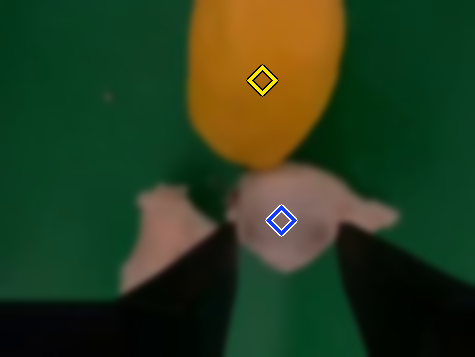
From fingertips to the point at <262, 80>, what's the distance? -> 5.2cm
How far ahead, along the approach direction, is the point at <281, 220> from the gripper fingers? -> 0.9cm
